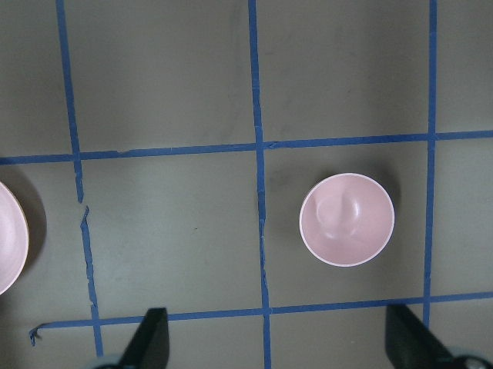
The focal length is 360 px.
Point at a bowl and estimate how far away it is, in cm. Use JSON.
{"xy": [347, 214], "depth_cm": 49.1}
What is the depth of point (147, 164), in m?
0.474
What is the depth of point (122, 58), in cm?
45.4
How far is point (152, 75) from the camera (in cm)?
45.9
